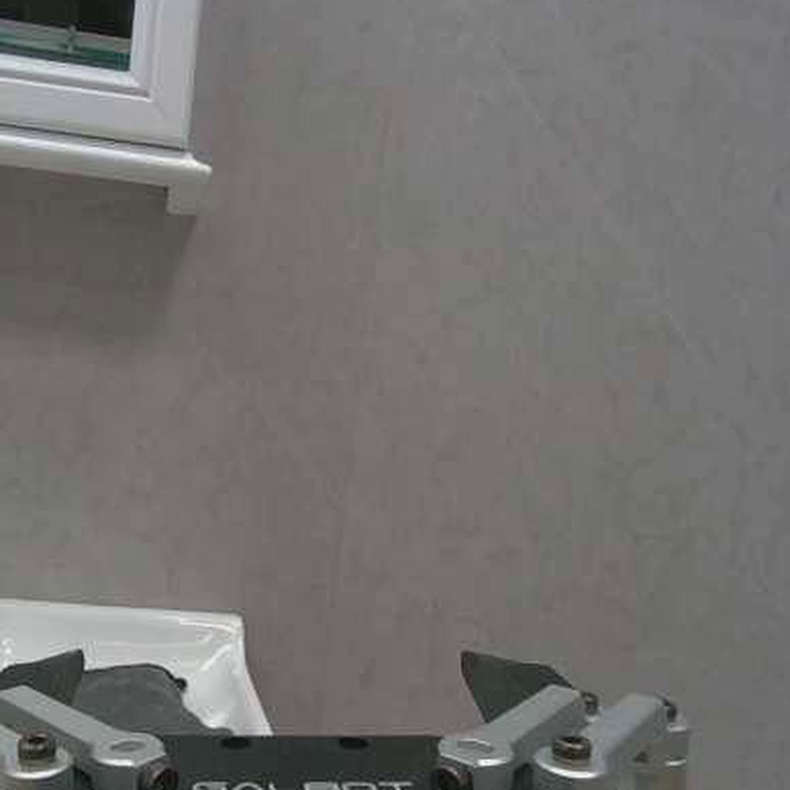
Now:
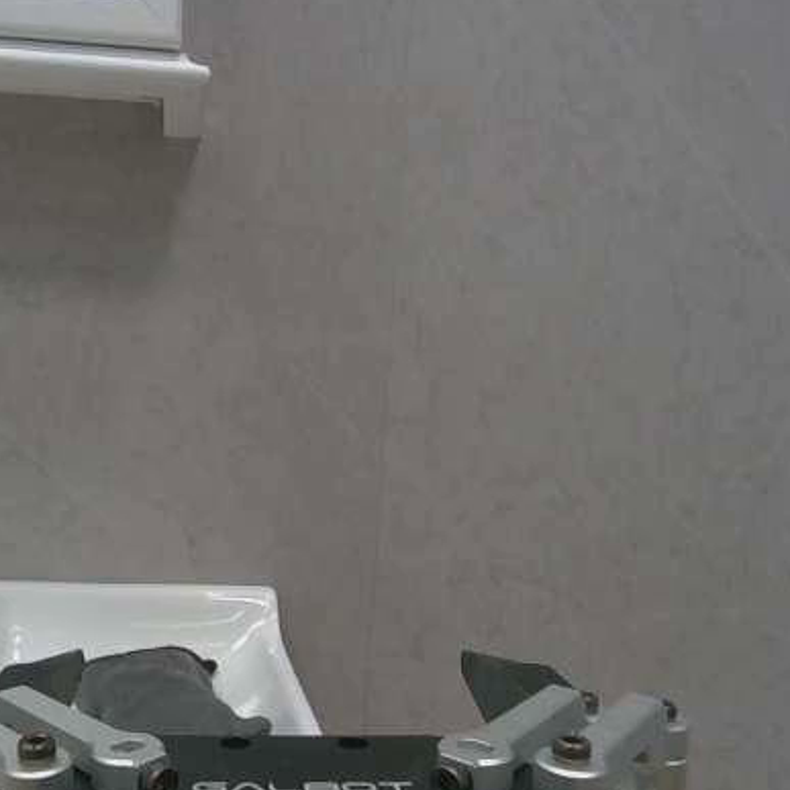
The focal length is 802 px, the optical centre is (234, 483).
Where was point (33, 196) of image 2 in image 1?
[46, 258]
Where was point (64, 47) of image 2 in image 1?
[85, 141]
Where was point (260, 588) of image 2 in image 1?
[228, 616]
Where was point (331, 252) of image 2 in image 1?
[307, 321]
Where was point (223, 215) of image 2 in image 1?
[214, 283]
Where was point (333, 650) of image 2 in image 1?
[291, 675]
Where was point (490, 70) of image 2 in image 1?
[454, 172]
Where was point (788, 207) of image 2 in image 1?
[706, 304]
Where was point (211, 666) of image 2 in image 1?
[182, 683]
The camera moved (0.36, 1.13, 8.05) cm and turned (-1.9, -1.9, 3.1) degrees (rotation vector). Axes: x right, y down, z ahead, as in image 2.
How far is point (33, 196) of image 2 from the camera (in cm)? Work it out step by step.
Match in image 1: (46, 258)
Lens distortion: small
Corrected for the turn = (46, 258) rotated by (1.9, 1.9, -3.1) degrees = (60, 241)
Disparity in y = 241 - 196 = 45 px
Pixels from centre = 241 - 483 = -242 px
Depth = (focal length * move down - pixels from centre * move ahead) / disparity = (802 * 1.13 - (-242) * 8.05) / 45 = (906.26 - (-1948.1)) / 45 = 2854.36 / 45 = 63.4 cm
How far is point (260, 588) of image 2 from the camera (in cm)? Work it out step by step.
Match in image 1: (228, 616)
Lens distortion: small
Corrected for the turn = (228, 616) rotated by (1.9, 1.9, -3.1) degrees = (261, 588)
Disparity in x = 261 - 260 = 1 px, too small to triangulate
Depth by eye: about 68.3 cm
